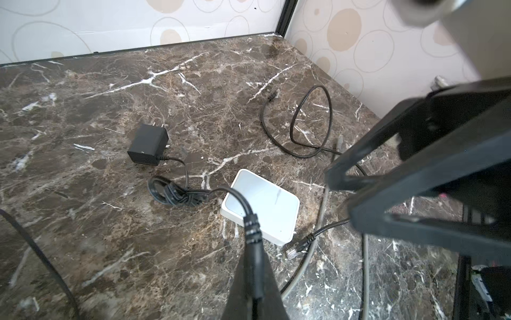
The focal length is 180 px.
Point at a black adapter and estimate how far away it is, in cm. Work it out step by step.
Location: (151, 138)
Opposite edges: (141, 163), (154, 126)
Span in the image = √((154 - 141)² + (163 - 126)²) = 39 px
Real span ≈ 5.4 cm
Depth = focal length · real span / span in the image = 180 · 5.4 / 39 = 24.9 cm
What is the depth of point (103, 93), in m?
0.30
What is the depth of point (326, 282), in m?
0.24
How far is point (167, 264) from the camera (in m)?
0.20
